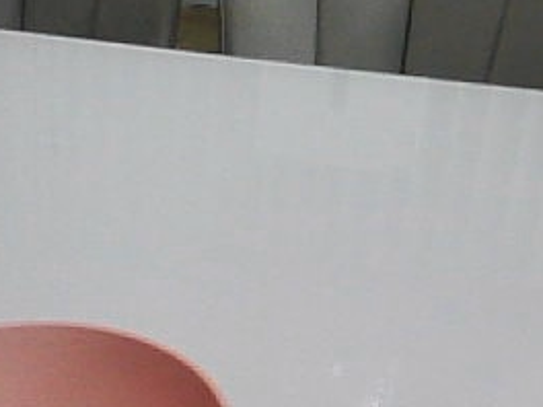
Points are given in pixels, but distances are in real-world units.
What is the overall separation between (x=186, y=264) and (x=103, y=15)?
0.886 meters

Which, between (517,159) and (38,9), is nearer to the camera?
(517,159)

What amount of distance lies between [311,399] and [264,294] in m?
0.095

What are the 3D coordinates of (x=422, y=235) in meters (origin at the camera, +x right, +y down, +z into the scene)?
(0.092, 0.019, 0.612)

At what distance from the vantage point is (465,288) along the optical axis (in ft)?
1.826

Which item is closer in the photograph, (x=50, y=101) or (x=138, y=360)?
(x=138, y=360)

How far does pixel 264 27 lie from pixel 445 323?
2.683ft

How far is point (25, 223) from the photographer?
58.9 centimetres

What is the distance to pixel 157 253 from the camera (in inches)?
22.23

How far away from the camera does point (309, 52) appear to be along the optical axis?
132.8 centimetres

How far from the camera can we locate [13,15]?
144.0 cm

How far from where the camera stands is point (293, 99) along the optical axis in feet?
2.709

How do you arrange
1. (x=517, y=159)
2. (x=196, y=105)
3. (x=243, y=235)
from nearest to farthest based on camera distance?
1. (x=243, y=235)
2. (x=517, y=159)
3. (x=196, y=105)

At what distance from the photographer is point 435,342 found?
1.650 ft

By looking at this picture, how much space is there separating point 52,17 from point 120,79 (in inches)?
24.64

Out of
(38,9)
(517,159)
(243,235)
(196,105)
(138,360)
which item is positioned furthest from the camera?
(38,9)

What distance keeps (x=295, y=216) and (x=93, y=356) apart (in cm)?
25.4

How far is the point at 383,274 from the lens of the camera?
56.4 centimetres

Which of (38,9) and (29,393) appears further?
(38,9)

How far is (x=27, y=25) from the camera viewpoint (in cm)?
144.3

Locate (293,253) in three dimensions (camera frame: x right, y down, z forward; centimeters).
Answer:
(1.2, 2.9, 57.7)

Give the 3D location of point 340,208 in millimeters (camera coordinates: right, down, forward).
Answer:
(44, 3, 640)

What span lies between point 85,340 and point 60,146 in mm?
331
